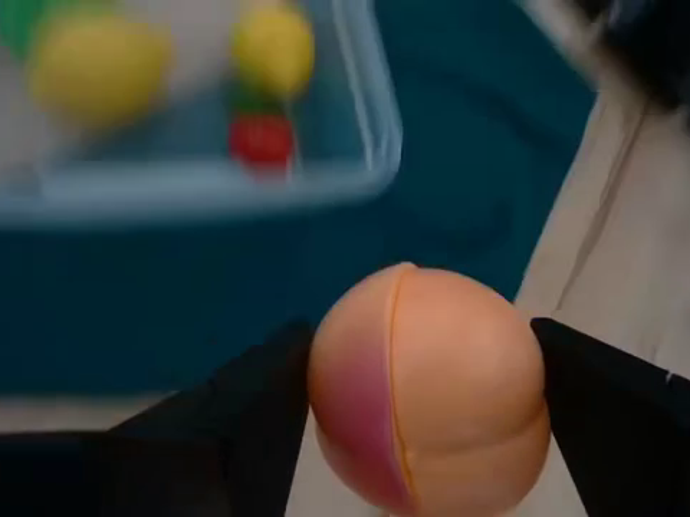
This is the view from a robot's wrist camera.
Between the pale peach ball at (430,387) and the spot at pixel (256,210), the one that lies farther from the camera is the spot at pixel (256,210).
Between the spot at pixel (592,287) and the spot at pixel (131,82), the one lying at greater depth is the spot at pixel (592,287).
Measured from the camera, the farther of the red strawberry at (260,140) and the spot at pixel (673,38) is the spot at pixel (673,38).
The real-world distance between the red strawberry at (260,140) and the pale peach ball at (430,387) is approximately 176 millimetres.
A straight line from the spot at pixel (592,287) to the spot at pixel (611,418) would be 286 millimetres long.
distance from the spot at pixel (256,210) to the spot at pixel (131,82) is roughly 78 millimetres
